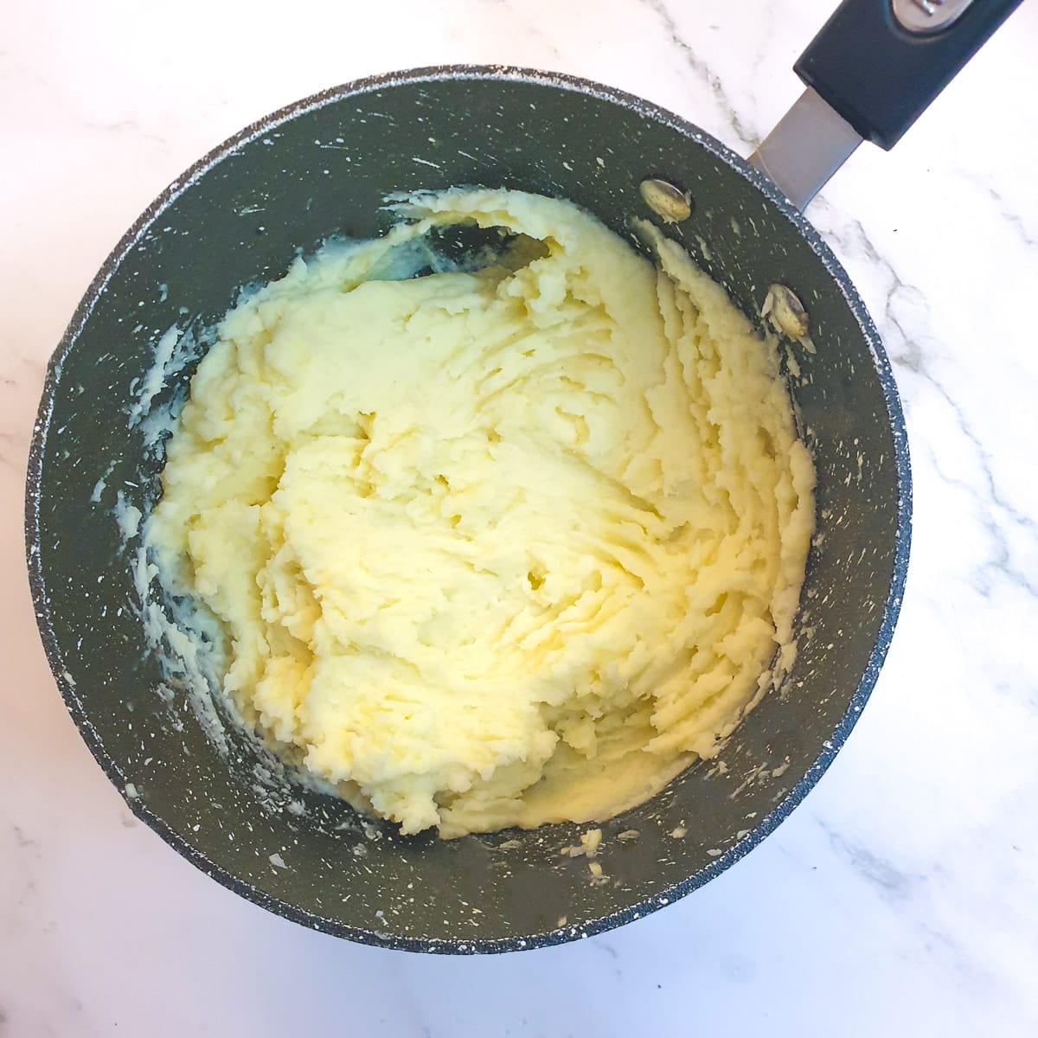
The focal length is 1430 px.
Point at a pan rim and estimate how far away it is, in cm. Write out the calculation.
Position in the image: (368, 89)
Opposite edges: (43, 643), (891, 369)
Size in pixels = sqrt((891 - 43)^2 + (643 - 369)^2) = 891 px
Actual size ≈ 19.5 cm
Depth = focal length * actual size / size in pixels = 1430 * 19.5 / 891 = 31.3 cm
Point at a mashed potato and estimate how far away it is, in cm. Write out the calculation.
Position in the image: (490, 517)
Opposite edges: (163, 476), (801, 559)
Size in pixels = sqrt((801 - 163)^2 + (559 - 476)^2) = 643 px
Actual size ≈ 16.2 cm
Depth = focal length * actual size / size in pixels = 1430 * 16.2 / 643 = 36.0 cm
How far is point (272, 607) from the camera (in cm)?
36.0
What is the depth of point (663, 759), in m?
0.354
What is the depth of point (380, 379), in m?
0.364
